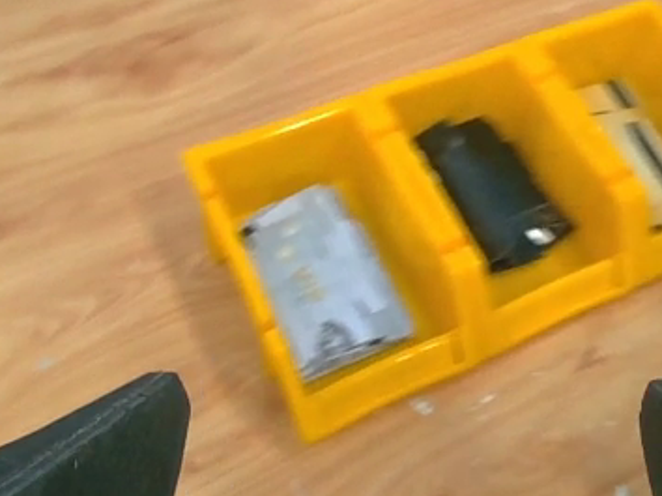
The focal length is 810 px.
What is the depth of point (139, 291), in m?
0.514
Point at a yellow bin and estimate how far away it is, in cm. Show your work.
Position in the image: (343, 146)
Endpoints: (432, 70), (553, 324)
Apparent size = √((553 - 432)² + (324 - 70)²) = 281 px
Actual size ≈ 18.2 cm
Depth = focal length × actual size / apparent size = 810 × 18.2 / 281 = 52.5 cm
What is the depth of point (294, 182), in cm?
53.4
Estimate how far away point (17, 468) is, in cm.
9.5
